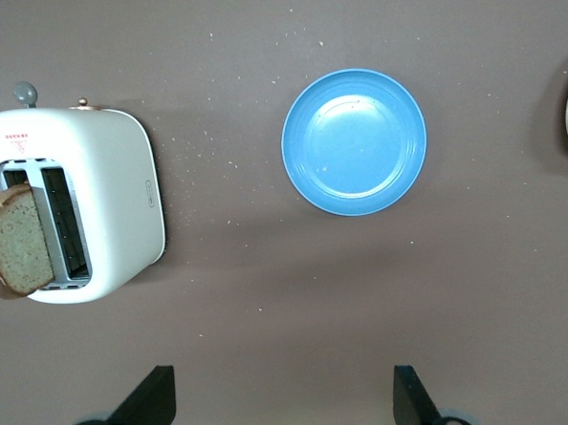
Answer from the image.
Prompt: Which horizontal side of the blue plate at (x=354, y=142) does the robot's hand occupy in the photo?
Response: left

Prompt: quick one: does the toaster at (x=83, y=157) have to move left or right to line up with the gripper?
Response: right

Prompt: quick one: gripper goes right, does it move away from the slice at (x=26, y=271)?
Response: yes

